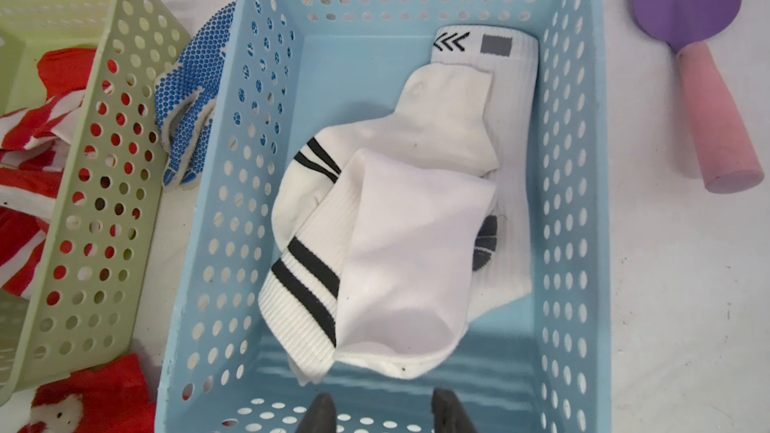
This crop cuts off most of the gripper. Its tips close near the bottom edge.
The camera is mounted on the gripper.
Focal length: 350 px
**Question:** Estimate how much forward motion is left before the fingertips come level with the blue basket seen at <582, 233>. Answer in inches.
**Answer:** Roughly 3.6 in ahead of the tips.

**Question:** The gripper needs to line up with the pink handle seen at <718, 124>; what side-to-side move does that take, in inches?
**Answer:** Probably 8.1 in right.

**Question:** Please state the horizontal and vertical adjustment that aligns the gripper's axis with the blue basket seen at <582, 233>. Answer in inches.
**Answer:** Needs 4.0 in right and 0.0 in up to point at the blue basket seen at <582, 233>.

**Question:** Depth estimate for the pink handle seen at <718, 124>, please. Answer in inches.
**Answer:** It's about 8.4 in away.

